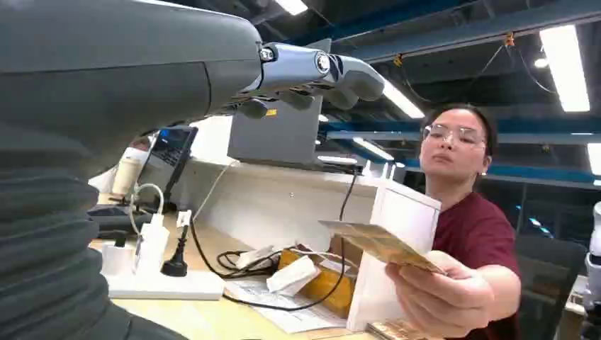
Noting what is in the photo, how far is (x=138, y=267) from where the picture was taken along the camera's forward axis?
15.72 inches

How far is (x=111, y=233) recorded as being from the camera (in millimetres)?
657

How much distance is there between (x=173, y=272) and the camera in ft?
1.42
